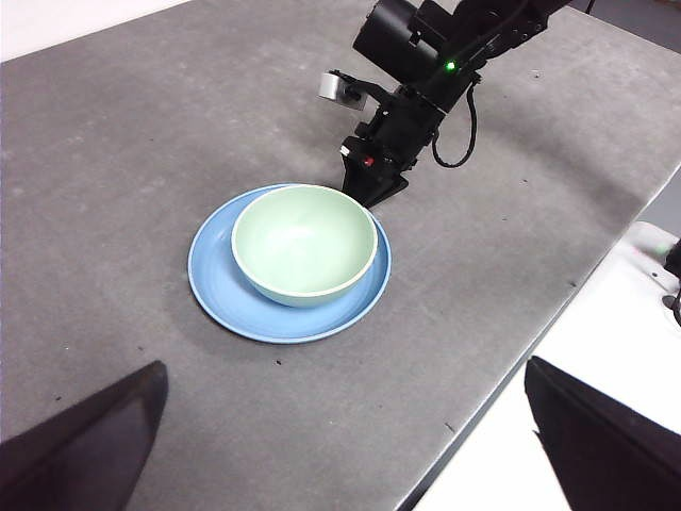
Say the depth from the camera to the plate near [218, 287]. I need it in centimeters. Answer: 47.4 centimeters, roughly.
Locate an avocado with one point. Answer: There isn't an avocado in this view.
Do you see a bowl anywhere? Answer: Yes.
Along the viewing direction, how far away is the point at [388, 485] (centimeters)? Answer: I'd say 37.8 centimeters.
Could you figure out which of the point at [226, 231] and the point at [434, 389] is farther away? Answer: The point at [226, 231].
